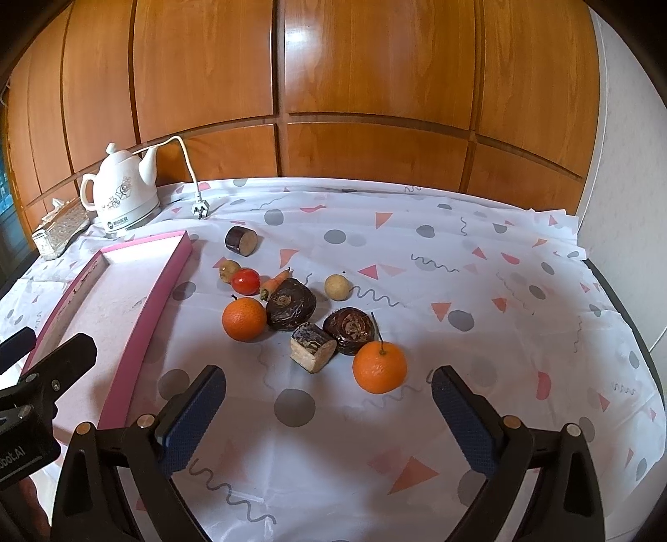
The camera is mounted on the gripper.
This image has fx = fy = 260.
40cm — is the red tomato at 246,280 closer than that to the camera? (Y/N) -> Y
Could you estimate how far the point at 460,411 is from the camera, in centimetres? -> 7.8cm or so.
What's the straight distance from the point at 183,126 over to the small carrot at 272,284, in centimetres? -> The distance is about 47.2cm.
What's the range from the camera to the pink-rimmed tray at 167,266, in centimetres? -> 24.8cm.
